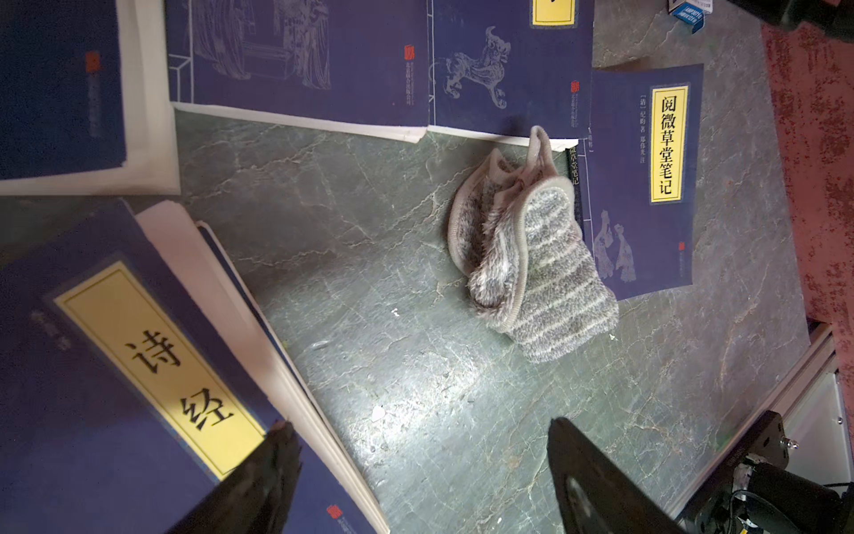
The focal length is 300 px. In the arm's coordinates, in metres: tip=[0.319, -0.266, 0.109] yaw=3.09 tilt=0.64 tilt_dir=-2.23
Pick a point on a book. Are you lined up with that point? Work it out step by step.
Book: at (638, 151)
Going straight down, the gripper lands at: (361, 359)
Gap right in the image ≈ 0.242 m
Gap up in the image ≈ 0.152 m
Image right, in the arm's axes = (cos(yaw), sin(yaw)) = (cos(3.09), sin(3.09)) = (-0.999, 0.052)
Image up, in the arm's axes = (-sin(yaw), cos(yaw)) = (-0.052, -0.999)
Move = gap right × image right + gap up × image up = 0.242 × (-0.999, 0.052) + 0.152 × (-0.052, -0.999) = (-0.250, -0.139) m
Target = tip + move = (0.319, -0.266) + (-0.250, -0.139) = (0.069, -0.405) m
Distance to move = √((-0.250)² + (-0.139)²) = 0.286 m
Lined up (within 0.02 m)? 0.286 ≥ 0.02, so no
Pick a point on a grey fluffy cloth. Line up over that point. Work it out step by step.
Grey fluffy cloth: at (541, 295)
Going straight down, the gripper lands at: (361, 359)
Gap right in the image ≈ 0.102 m
Gap up in the image ≈ 0.036 m
Image right, in the arm's axes = (cos(yaw), sin(yaw)) = (cos(3.09), sin(3.09)) = (-0.999, 0.052)
Image up, in the arm's axes = (-sin(yaw), cos(yaw)) = (-0.052, -0.999)
Move = gap right × image right + gap up × image up = 0.102 × (-0.999, 0.052) + 0.036 × (-0.052, -0.999) = (-0.104, -0.031) m
Target = tip + move = (0.319, -0.266) + (-0.104, -0.031) = (0.215, -0.297) m
Distance to move = √((-0.104)² + (-0.031)²) = 0.109 m
Lined up before moving (within 0.02 m)? 0.109 ≥ 0.02, so no
